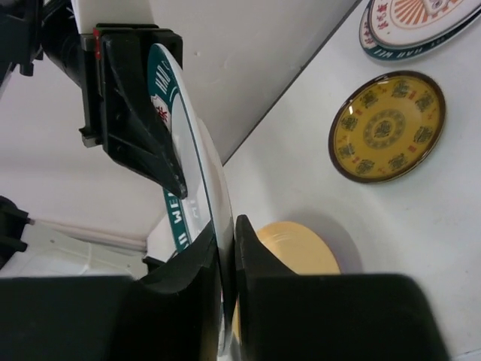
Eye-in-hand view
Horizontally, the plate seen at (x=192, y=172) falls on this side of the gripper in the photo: left
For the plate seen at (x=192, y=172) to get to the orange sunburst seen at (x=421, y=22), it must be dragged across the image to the right.
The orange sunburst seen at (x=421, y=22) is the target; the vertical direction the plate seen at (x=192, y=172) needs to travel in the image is up.
